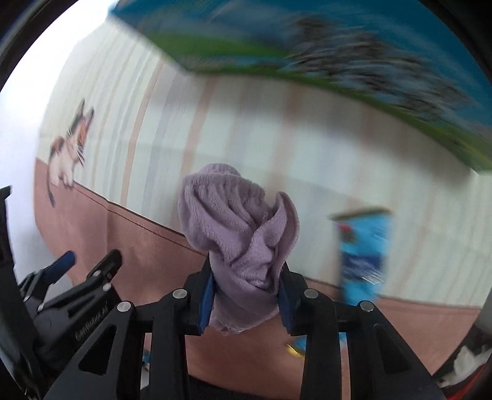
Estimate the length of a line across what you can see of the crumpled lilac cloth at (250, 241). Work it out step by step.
True size ≈ 4.8 cm
Opposite edges: (209, 253), (299, 227)
Apparent size = √((299 - 209)² + (253 - 227)²) = 94 px
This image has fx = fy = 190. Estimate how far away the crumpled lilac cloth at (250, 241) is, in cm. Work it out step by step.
Depth = focal length × true size / apparent size = 190 × 4.8 / 94 = 9.7 cm
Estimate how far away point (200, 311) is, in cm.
6.8
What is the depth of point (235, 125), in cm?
14.3
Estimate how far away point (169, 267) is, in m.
0.172
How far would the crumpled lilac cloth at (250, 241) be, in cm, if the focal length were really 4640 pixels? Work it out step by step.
Depth = focal length × true size / apparent size = 4640 × 4.8 / 94 = 236.9 cm
